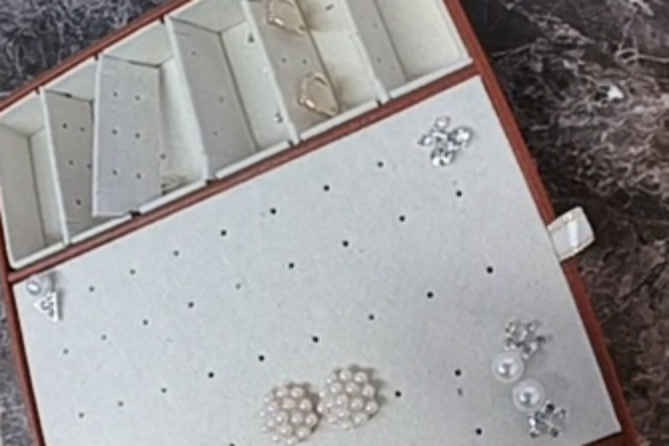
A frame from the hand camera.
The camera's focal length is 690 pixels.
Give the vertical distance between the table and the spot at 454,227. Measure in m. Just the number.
0.024
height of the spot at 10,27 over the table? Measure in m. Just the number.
0.000
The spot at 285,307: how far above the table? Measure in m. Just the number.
0.024
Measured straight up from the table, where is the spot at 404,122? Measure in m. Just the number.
0.024
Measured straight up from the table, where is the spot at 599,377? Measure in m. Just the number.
0.024
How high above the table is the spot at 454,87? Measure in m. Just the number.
0.024
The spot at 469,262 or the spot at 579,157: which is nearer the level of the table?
spot at 579,157
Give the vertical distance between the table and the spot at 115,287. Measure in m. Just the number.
0.023
